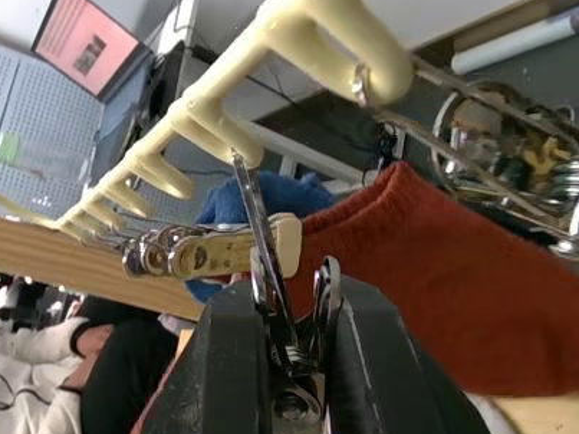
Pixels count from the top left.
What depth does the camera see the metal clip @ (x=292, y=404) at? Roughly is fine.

91 mm

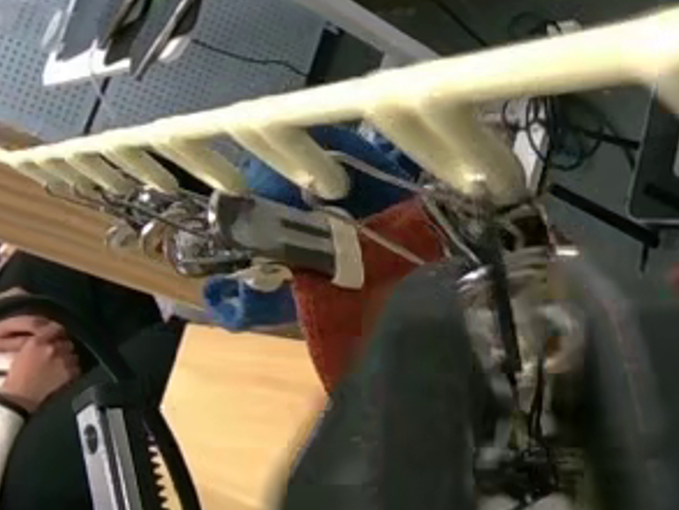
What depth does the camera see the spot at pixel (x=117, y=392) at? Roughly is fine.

214 mm

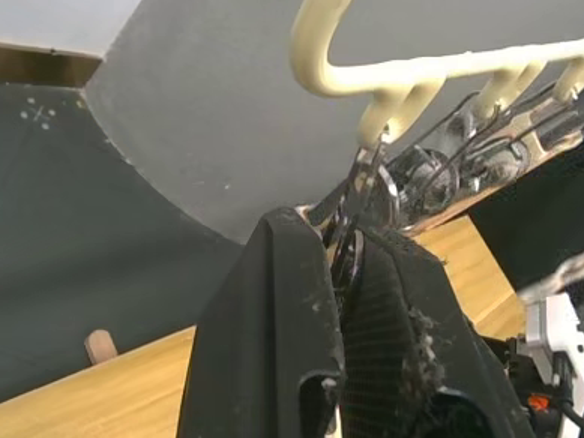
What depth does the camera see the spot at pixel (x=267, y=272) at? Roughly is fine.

74 mm

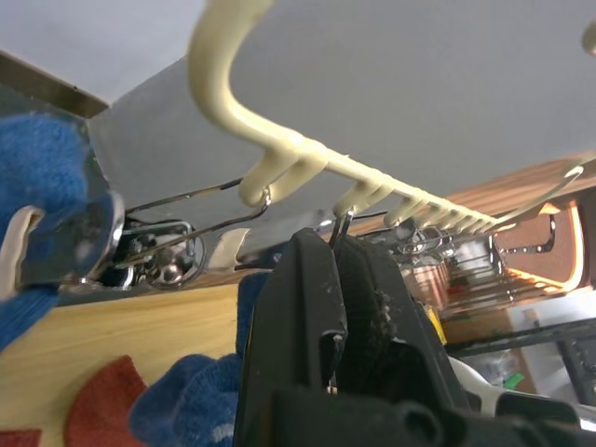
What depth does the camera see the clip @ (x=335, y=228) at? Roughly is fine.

103 mm

